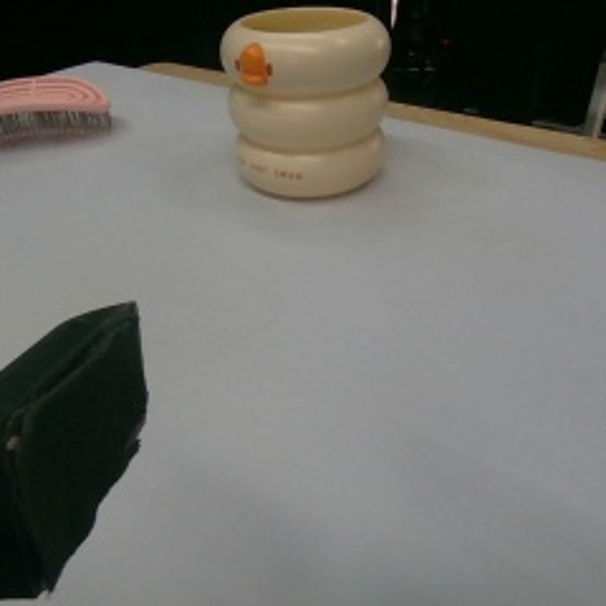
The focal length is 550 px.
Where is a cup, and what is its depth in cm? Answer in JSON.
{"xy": [306, 102], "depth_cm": 31.1}
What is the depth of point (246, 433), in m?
0.204
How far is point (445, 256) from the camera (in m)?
0.295
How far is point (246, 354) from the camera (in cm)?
23.8
